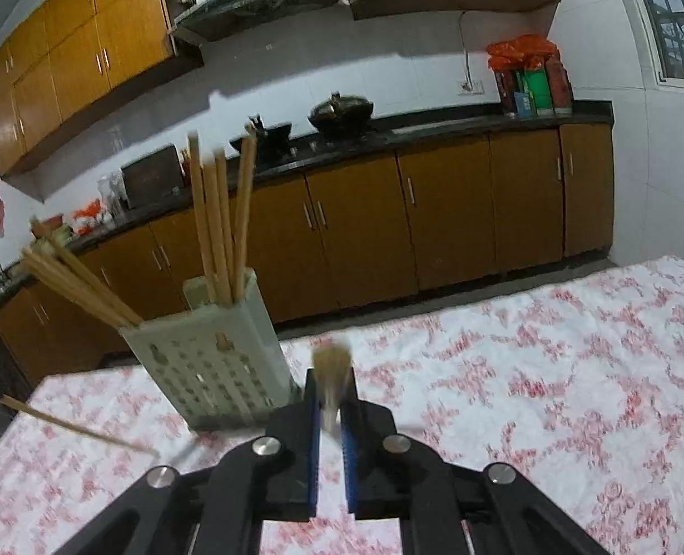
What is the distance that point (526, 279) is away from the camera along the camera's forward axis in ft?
5.095

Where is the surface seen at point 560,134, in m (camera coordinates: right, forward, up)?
(1.005, 1.235, 0.667)

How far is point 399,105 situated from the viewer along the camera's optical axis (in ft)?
5.649

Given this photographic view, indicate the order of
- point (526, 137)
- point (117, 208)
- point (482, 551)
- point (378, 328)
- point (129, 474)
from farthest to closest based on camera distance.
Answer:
point (117, 208) → point (526, 137) → point (378, 328) → point (129, 474) → point (482, 551)

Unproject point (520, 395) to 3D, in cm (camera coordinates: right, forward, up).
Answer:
(16.9, 27.6, -10.8)

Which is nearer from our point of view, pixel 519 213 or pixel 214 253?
pixel 214 253

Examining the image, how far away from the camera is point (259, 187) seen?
1.359m

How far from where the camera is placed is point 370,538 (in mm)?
190

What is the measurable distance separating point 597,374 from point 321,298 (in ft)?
4.495

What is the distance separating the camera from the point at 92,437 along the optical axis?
0.324 m

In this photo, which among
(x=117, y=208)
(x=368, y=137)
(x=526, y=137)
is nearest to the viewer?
(x=526, y=137)

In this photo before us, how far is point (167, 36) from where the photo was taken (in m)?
1.198

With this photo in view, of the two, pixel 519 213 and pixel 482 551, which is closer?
pixel 482 551

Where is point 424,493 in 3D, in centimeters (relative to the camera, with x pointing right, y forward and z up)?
(1.8, 5.9, -4.5)

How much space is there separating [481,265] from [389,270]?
447 millimetres

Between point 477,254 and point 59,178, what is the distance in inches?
109.69

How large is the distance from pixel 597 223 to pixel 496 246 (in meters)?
0.640

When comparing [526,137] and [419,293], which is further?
[419,293]

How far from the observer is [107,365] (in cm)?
172.7

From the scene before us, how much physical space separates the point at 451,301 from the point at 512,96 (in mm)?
1214

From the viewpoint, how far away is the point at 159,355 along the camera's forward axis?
27.4 centimetres

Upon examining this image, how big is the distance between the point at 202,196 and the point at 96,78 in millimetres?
1915

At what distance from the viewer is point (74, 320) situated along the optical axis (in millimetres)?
1546
